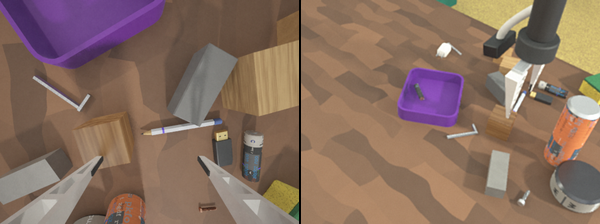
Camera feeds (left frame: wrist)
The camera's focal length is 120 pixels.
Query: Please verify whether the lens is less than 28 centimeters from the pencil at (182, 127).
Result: yes
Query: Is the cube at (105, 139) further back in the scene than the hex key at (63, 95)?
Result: no
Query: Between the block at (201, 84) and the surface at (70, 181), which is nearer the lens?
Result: surface at (70, 181)
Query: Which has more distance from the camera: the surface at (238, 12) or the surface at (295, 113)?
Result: surface at (295, 113)
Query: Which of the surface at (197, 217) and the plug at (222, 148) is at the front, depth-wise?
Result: plug at (222, 148)
